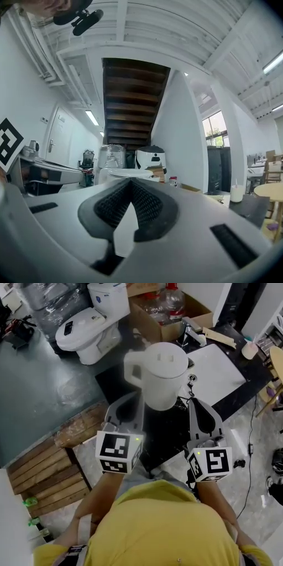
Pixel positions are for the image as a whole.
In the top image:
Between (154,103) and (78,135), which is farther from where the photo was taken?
(78,135)

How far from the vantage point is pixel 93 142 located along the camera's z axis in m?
4.317

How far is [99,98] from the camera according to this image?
194.5 cm

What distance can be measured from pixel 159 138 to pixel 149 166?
3.394ft

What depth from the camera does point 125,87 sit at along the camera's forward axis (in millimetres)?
1552

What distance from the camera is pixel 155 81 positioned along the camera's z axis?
156.2 cm

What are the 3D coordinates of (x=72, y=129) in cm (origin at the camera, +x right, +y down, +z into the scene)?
(-240.8, -41.8, 234.4)

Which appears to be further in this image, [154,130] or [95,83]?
[154,130]

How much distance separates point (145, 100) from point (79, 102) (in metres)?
1.962

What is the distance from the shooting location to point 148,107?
1.950 meters

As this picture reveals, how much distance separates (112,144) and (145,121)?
49.16 inches

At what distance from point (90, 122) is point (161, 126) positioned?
324.9 cm

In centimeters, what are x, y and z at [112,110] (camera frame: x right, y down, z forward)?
(-70.0, -75.8, 188.9)

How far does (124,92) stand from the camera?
1.631 meters

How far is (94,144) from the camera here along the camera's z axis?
14.415ft

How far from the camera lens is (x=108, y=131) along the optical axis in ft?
7.650

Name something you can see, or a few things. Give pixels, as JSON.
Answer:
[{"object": "lid", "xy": [125, 174]}]

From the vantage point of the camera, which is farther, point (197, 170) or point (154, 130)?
point (154, 130)
